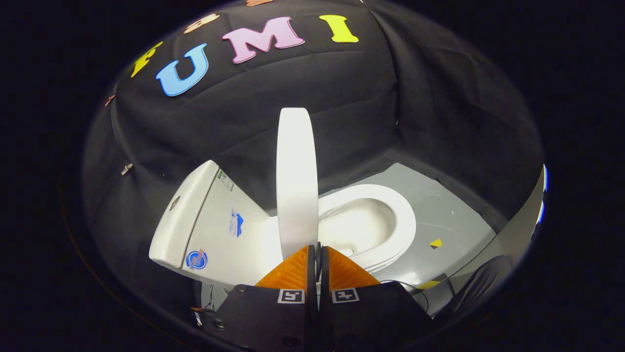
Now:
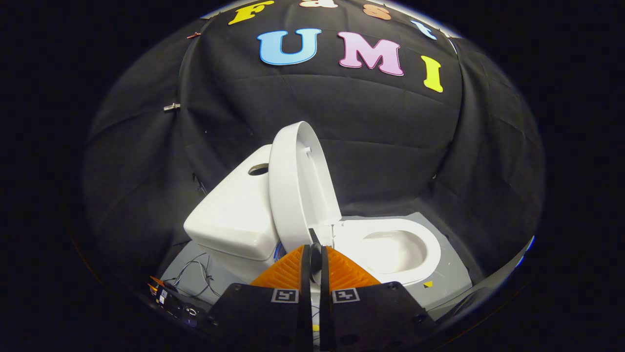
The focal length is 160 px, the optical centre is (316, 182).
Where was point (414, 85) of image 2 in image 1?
[322, 45]
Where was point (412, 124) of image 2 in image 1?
[339, 82]
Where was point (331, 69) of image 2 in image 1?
[229, 71]
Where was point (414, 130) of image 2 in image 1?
[344, 87]
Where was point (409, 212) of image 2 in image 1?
[387, 166]
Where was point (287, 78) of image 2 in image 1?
[196, 100]
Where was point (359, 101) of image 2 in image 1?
[268, 86]
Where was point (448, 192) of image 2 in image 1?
[419, 135]
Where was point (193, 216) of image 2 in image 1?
[154, 251]
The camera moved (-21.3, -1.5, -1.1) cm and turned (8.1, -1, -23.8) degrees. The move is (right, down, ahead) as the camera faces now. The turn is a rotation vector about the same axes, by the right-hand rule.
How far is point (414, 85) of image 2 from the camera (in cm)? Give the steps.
In image 1: (322, 45)
Lens distortion: too large to triangulate
Estimated depth ≈ 59.7 cm
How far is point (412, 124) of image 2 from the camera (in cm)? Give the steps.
In image 1: (339, 82)
Lens distortion: too large to triangulate
Estimated depth ≈ 74.1 cm
